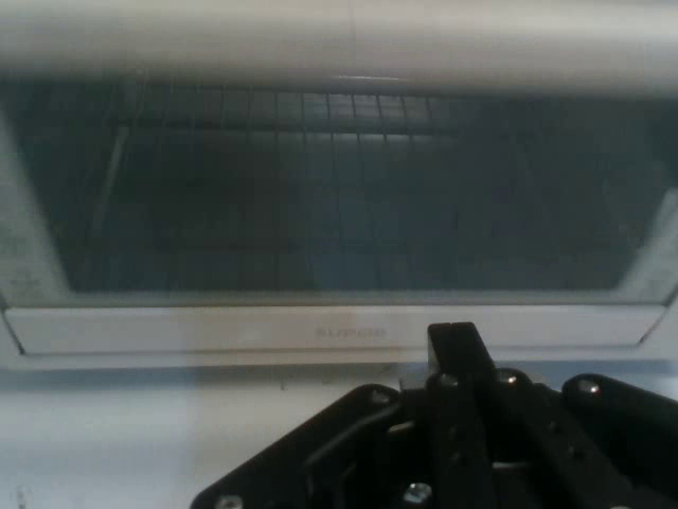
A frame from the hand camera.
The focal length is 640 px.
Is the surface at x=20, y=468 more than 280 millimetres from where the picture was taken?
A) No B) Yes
B) Yes
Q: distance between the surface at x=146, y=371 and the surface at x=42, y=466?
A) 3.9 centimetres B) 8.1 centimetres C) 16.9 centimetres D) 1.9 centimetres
B) 8.1 centimetres
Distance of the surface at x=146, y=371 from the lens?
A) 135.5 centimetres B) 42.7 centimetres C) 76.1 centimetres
B) 42.7 centimetres
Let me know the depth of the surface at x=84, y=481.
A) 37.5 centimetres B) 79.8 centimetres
A) 37.5 centimetres
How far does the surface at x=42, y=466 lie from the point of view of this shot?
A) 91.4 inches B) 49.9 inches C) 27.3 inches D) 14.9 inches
D) 14.9 inches
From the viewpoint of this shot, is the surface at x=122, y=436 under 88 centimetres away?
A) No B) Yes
B) Yes
